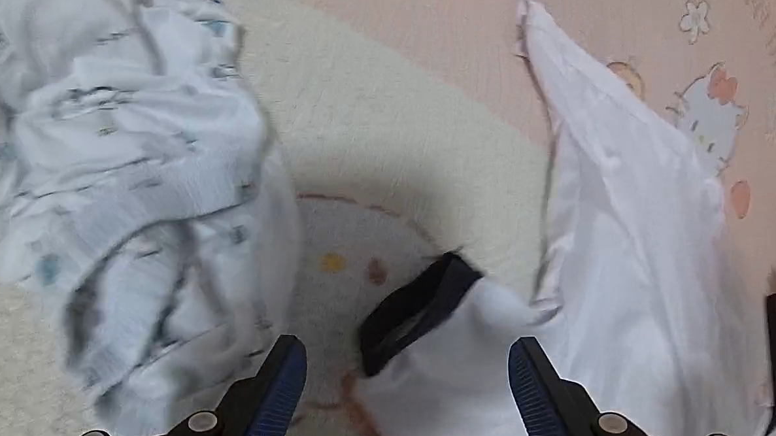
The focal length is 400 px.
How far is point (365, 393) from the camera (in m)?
0.167
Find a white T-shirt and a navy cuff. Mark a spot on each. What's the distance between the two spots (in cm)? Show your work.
White T-shirt: at (620, 235), depth ≈ 27.8 cm
Navy cuff: at (411, 306), depth ≈ 18.6 cm
Gap in the image plane ≈ 16.5 cm
Depth gap = 27.8 - 18.6 = 9.2 cm
Distance = √(gap in the image plane² + depth gap²) = √(16.5² + 9.2²) = 18.9 cm
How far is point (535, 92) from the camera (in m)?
0.297
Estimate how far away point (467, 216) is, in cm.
22.8
